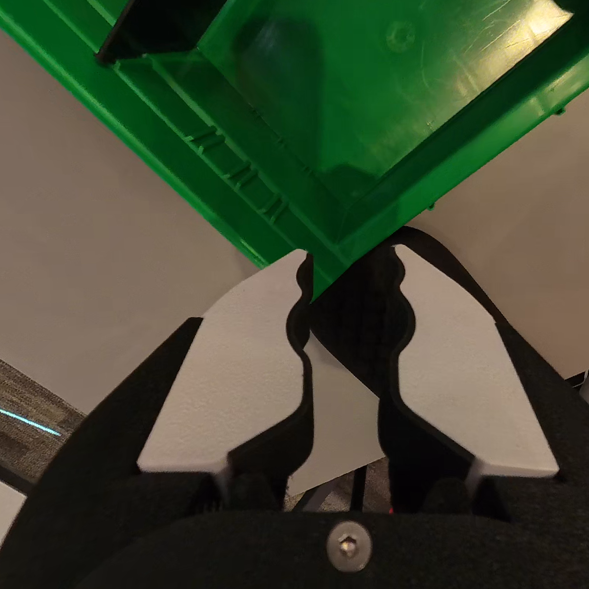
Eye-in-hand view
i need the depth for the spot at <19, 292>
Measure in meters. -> 0.386m.
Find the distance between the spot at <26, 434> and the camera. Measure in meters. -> 2.051m.
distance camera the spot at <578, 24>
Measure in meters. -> 0.159m.
